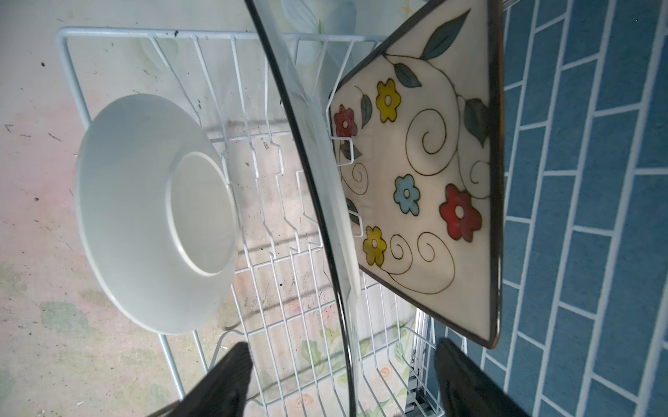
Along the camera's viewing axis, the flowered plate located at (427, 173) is 7 inches out.
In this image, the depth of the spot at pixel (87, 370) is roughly 11 inches.
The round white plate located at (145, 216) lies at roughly 6 inches from the camera.
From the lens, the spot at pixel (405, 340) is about 17 inches away.
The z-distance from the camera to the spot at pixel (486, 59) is 5 inches.
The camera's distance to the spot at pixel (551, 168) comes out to 12 inches.
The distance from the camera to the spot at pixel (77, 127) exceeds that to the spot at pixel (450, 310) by 2 inches.
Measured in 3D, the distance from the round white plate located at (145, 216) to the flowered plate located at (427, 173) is 8 inches.
